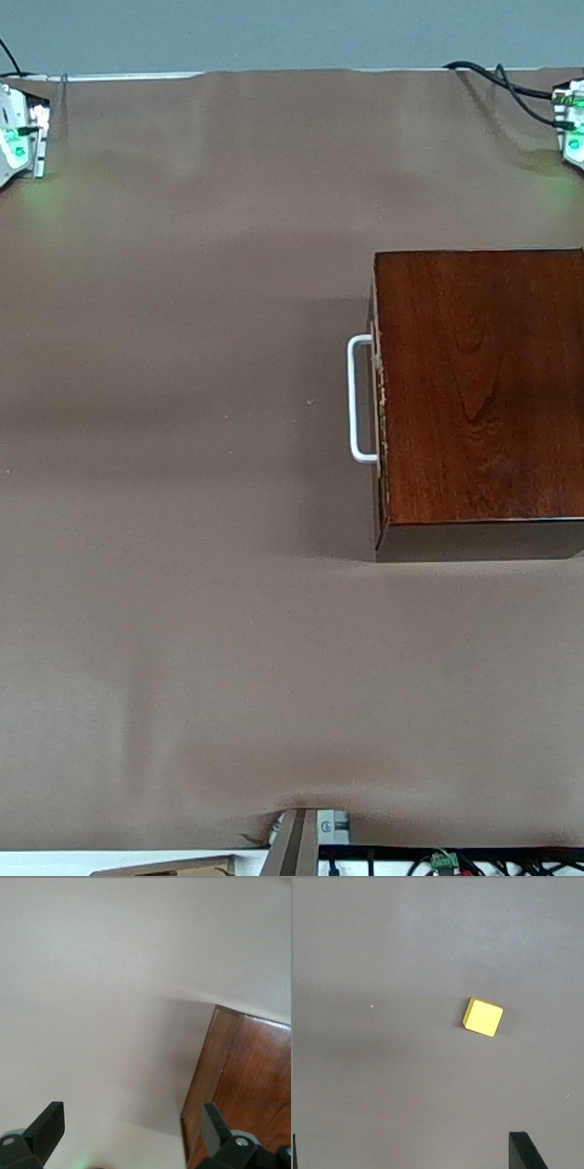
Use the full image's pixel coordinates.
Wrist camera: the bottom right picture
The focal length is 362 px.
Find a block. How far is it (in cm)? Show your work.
Position in the image: (483, 1018)
Endpoints: (464, 1011), (500, 1023)
Size in pixels = sqrt((500 - 464)^2 + (1023 - 1011)^2) = 38 px
True size: about 6.1 cm
Depth = focal length * true size / size in pixels = 362 * 6.1 / 38 = 58.1 cm
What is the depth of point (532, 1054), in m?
0.647
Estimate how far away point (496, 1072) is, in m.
0.653
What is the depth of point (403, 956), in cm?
62.3
